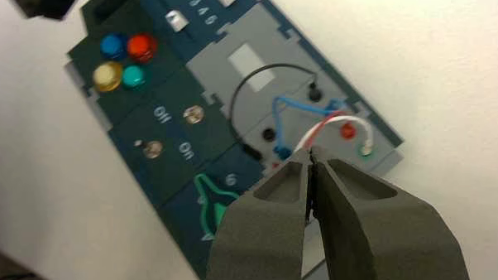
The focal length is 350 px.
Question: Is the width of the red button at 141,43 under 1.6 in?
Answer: yes

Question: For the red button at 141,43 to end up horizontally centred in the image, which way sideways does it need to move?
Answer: right

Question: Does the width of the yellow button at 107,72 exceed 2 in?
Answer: no

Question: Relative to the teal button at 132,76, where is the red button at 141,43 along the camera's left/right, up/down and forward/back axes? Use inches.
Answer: right: 0.2 in / up: 1.4 in / forward: 0.3 in

